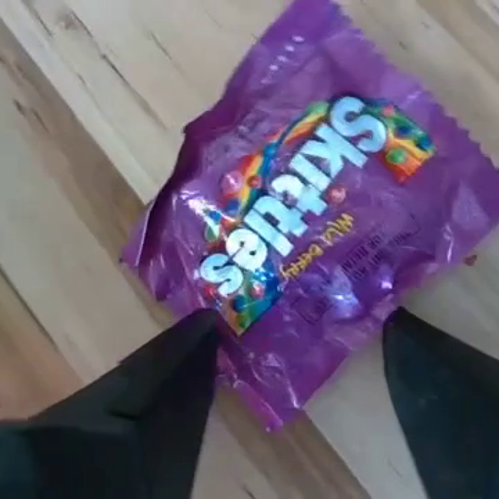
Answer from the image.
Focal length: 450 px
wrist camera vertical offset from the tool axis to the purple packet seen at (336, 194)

Target offset 3.7 centimeters up.

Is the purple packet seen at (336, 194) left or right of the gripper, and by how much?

0.3 centimeters right, more or less.

